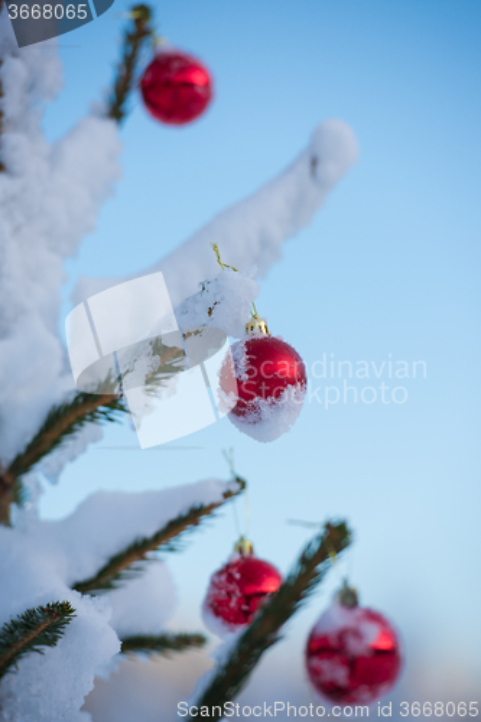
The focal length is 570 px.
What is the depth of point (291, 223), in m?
0.55
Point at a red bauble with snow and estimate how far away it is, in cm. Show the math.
Position in the image: (263, 383)
Edges: (257, 318), (269, 441)
Span in pixels = sqrt((269 - 257)**2 + (441 - 318)**2) = 124 px
Physical span ~ 8.1 cm
Distance from the camera = focal length * physical span / span in pixels = 570 * 8.1 / 124 = 37.2 cm
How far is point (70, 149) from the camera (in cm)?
49.2
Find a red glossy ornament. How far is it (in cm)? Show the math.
Position in the image: (353, 654)
Edges: (341, 592), (358, 702)
Span in pixels = sqrt((358 - 341)**2 + (702 - 592)**2) = 111 px
Physical span ~ 6.2 cm
Distance from the camera = focal length * physical span / span in pixels = 570 * 6.2 / 111 = 31.8 cm
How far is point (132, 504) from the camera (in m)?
0.44
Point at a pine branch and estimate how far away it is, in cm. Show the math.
Position in the image: (150, 545)
Edges: (77, 591), (244, 484)
Span in pixels = sqrt((244 - 77)**2 + (591 - 484)**2) = 198 px
Physical span ~ 14.1 cm
Distance from the camera = focal length * physical span / span in pixels = 570 * 14.1 / 198 = 40.6 cm
